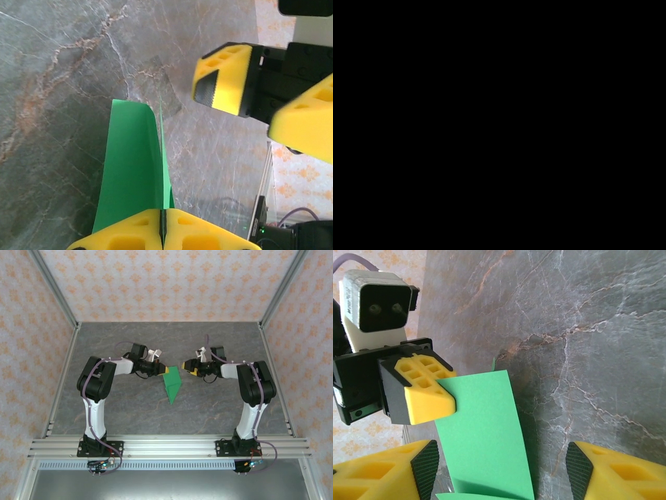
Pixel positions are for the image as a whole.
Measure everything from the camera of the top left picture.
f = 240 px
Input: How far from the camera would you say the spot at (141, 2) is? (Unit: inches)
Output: 6.2in, roughly.
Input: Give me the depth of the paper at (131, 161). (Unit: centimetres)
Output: 13.0cm or so.
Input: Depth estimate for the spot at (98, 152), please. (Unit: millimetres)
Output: Roughly 123mm.
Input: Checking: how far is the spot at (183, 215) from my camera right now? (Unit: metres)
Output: Estimated at 0.082m.
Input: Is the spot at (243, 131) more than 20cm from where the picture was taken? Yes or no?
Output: yes
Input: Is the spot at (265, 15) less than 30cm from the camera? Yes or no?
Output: no
